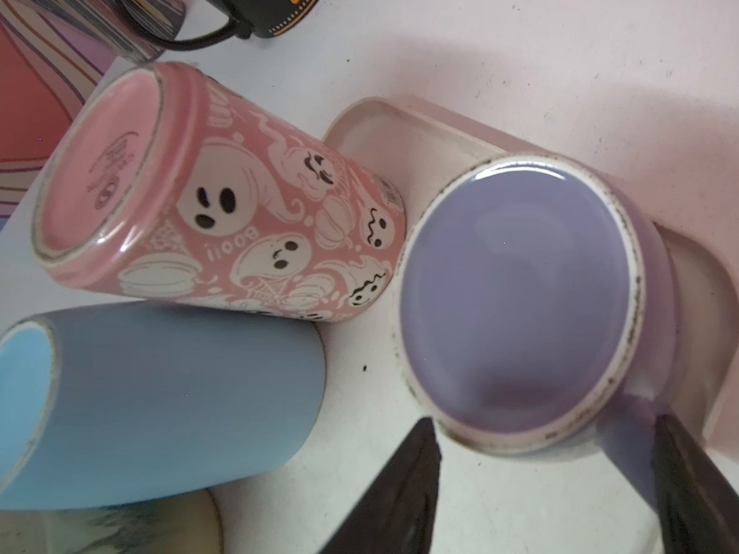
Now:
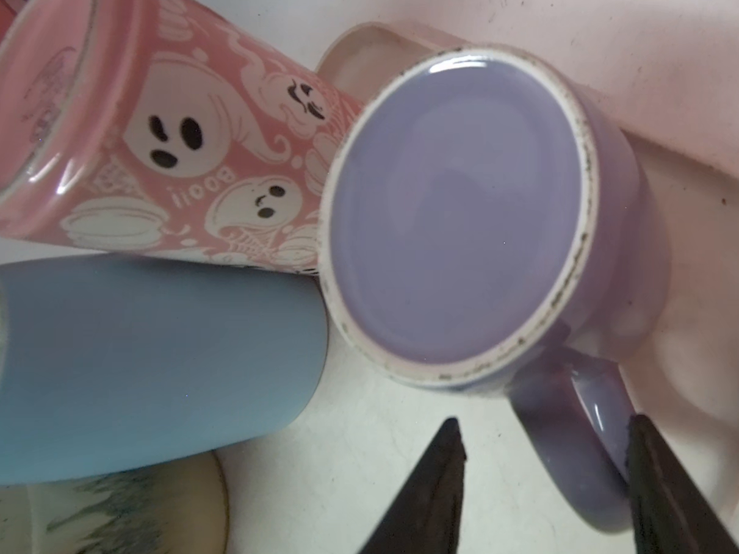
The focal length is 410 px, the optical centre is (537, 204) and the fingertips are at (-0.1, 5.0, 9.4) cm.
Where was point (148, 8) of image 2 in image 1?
[202, 104]
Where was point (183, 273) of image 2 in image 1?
[203, 318]
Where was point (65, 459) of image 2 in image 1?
[89, 487]
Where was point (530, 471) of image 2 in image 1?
[507, 496]
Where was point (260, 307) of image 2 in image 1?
[267, 349]
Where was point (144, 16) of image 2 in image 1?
[199, 110]
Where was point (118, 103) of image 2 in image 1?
[175, 179]
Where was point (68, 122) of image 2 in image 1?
[136, 195]
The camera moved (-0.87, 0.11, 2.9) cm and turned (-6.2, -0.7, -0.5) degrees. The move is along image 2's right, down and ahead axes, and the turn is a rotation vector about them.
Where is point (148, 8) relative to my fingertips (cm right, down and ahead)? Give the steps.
Match in image 1: (202, 104)
Lens distortion: small
Corrected for the turn = (202, 104) rotated by (6.2, 0.7, 0.5) degrees = (200, 54)
Shift in x = 200 - 148 = 52 px
Pixels from centre = 200 - 537 = -337 px
Depth = (focal length * move right - pixels from centre * move ahead) / shift = (410 * (-0.87) - (-337) * 2.9) / 52 = (-356.7 - (-977.3)) / 52 = 620.6 / 52 = 11.9 cm
Right of the camera ≈ -11.3 cm
Down from the camera ≈ -5.4 cm
From the fingertips = (right, down, depth) - fingertips = (-11.3, -5.4, 11.9) - (-0.1, 5.0, 9.4) = (-11.2, -10.4, 2.5) cm
Between the fingers? no
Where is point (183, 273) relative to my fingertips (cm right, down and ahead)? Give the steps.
Match in image 1: (203, 318)
Lens distortion: small
Corrected for the turn = (203, 318) rotated by (6.2, 0.7, 0.5) degrees = (218, 268)
Shift in x = 218 - 183 = 35 px
Pixels from centre = 218 - 537 = -319 px
Depth = (focal length * move right - pixels from centre * move ahead) / shift = (410 * (-0.87) - (-319) * 2.9) / 35 = (-356.7 - (-925.1)) / 35 = 568.4 / 35 = 16.2 cm
Right of the camera ≈ -14.0 cm
Down from the camera ≈ 2.5 cm
From the fingertips = (right, down, depth) - fingertips = (-14.0, 2.5, 16.2) - (-0.1, 5.0, 9.4) = (-13.9, -2.5, 6.8) cm
Between the fingers? no
